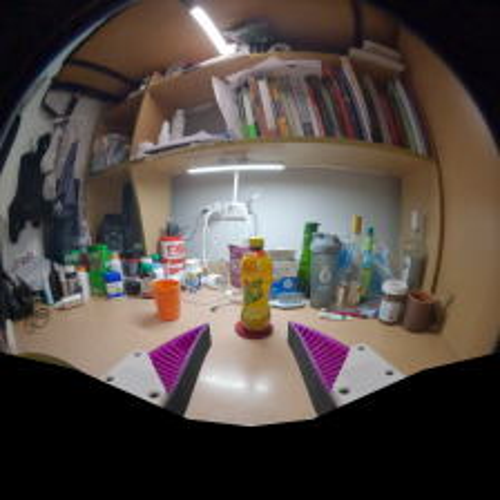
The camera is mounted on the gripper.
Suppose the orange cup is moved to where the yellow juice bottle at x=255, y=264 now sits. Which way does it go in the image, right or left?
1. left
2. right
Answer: 2
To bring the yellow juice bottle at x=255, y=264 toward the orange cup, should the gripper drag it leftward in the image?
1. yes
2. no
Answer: 1
